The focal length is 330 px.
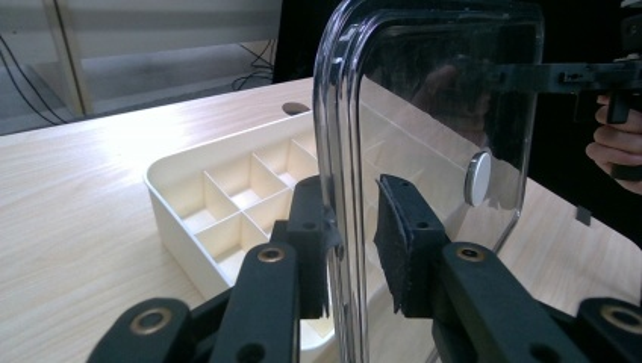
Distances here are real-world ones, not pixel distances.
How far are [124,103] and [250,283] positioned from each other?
1.762m

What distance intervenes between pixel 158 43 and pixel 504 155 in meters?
1.534

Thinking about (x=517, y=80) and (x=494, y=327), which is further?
(x=517, y=80)

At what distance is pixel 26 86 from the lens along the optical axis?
133.0cm

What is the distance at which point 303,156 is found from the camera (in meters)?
0.387

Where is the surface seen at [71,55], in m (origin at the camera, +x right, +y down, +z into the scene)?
(-0.930, -0.473, 1.216)

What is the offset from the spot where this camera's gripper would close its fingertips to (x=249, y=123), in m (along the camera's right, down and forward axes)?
(-0.116, -0.094, 0.369)

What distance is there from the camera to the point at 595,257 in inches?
17.58

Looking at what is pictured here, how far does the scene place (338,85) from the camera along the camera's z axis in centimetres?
8.2

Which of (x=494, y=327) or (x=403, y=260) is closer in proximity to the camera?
(x=494, y=327)

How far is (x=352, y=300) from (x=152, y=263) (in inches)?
9.85

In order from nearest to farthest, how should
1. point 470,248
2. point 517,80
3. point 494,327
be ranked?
point 494,327, point 470,248, point 517,80

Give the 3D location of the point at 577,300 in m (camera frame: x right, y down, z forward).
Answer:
(0.298, 0.138, 0.379)

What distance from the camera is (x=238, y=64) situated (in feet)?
6.502

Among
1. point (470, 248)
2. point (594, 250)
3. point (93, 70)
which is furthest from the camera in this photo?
point (93, 70)

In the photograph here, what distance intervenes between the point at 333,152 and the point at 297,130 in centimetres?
31.1

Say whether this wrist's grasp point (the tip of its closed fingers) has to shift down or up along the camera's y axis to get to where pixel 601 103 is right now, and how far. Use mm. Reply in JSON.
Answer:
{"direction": "up", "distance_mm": 82}

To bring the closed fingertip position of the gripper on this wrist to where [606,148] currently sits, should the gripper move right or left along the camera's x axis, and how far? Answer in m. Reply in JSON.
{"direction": "right", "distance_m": 0.273}

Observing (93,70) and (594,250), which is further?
(93,70)

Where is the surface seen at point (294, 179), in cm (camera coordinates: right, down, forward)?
(-3.3, -0.3, 40.8)

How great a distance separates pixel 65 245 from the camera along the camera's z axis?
27.9cm

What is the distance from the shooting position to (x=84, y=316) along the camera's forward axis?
0.795 feet

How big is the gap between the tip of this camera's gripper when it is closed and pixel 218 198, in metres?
0.223

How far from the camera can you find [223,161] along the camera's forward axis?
0.326 metres

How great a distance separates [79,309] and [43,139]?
0.733ft

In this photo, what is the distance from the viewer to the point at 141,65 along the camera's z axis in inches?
65.28

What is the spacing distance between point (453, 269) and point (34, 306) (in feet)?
1.000
